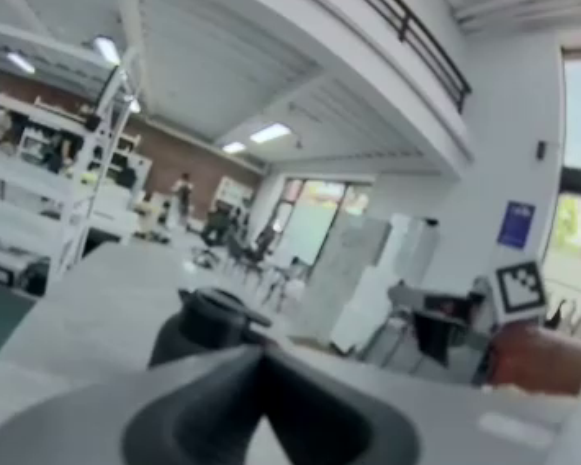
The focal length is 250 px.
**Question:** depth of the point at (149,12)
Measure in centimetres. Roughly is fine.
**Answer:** Roughly 173 centimetres

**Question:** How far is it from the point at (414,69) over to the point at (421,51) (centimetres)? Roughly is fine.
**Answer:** Roughly 83 centimetres

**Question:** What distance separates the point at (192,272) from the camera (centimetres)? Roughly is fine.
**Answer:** Roughly 95 centimetres

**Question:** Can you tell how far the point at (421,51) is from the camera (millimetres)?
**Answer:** Roughly 2213 millimetres

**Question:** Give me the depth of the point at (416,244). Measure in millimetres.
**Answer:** Roughly 2520 millimetres

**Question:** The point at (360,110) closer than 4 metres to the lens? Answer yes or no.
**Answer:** Yes

